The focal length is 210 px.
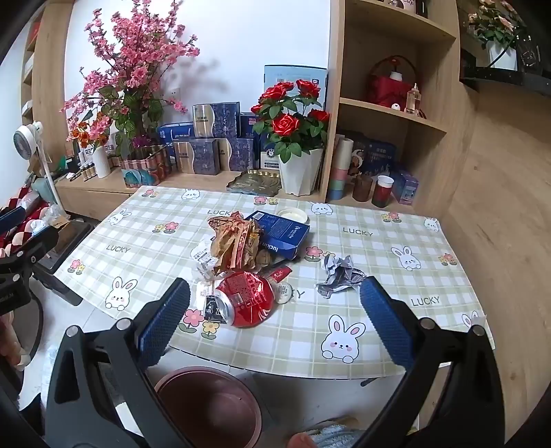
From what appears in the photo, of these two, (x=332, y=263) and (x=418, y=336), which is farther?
(x=332, y=263)

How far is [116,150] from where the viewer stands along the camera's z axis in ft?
3.171

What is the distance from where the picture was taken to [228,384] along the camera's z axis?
43.6cm

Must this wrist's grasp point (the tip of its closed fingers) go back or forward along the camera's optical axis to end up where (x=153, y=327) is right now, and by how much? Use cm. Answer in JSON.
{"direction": "back", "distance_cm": 5.9}

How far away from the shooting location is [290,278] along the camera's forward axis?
1.478 ft

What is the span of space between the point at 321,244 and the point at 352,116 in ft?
2.193

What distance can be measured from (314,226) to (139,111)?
1.080 meters

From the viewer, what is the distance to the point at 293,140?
25.47 inches

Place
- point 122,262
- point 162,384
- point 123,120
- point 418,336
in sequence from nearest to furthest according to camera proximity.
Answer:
point 418,336 → point 162,384 → point 122,262 → point 123,120

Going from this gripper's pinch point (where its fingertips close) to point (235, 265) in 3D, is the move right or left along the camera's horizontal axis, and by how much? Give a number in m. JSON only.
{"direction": "left", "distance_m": 0.074}

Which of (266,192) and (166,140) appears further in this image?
(166,140)

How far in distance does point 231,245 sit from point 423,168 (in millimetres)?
791

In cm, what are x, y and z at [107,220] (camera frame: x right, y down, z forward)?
(-59.8, -0.2, 58.2)

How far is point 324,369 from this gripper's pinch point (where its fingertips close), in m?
0.272

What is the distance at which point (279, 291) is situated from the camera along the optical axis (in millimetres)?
404

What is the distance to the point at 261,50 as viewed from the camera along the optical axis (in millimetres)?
758

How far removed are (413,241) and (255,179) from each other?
672mm

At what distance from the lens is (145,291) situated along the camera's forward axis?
38.5 centimetres

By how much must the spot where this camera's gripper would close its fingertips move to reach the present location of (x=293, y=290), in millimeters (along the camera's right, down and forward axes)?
(36, 107, 293)

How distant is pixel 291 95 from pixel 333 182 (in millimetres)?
385

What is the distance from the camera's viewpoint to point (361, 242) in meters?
0.554

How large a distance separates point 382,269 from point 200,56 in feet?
3.962

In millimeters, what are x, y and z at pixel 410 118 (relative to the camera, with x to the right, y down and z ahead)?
(428, -326, 520)

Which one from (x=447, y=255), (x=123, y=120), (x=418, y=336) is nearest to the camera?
(x=418, y=336)

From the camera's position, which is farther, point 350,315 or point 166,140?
point 166,140

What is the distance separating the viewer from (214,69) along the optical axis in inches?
32.94

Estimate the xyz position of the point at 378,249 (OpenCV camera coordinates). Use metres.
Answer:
(0.283, 0.078, 0.532)
